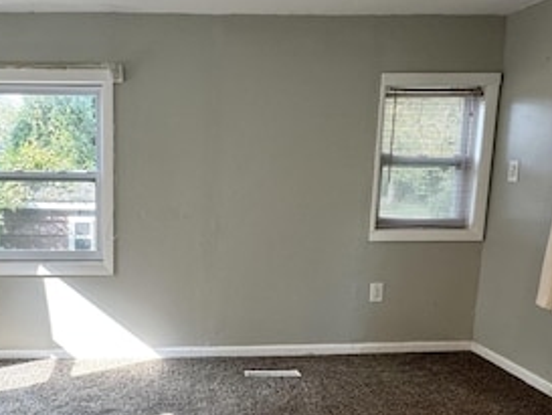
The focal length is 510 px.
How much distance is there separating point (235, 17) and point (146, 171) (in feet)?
3.63

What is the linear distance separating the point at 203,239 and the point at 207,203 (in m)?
0.24

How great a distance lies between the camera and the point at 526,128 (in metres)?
3.55

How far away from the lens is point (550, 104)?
11.0 ft

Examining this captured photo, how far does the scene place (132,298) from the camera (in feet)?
10.7

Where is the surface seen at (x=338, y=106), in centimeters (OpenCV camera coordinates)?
(35, -64, 351)

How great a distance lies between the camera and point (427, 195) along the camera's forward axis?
3790 millimetres

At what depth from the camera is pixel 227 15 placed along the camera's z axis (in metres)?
3.28

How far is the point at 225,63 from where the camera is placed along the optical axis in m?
3.29

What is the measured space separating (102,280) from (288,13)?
2057 mm

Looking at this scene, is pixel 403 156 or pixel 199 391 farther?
pixel 403 156

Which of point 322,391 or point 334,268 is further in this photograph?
point 334,268

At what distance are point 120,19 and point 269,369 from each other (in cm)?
239

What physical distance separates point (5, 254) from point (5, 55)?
1256 millimetres

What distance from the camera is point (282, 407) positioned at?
2.80m

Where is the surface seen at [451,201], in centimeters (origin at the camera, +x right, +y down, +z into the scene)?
(112, -2, 385)

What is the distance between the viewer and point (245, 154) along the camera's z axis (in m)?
3.38

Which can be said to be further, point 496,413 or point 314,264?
point 314,264

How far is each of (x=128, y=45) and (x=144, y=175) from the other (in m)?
0.81

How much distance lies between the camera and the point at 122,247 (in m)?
3.20

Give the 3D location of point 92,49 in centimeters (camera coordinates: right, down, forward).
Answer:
(-116, -98, 306)
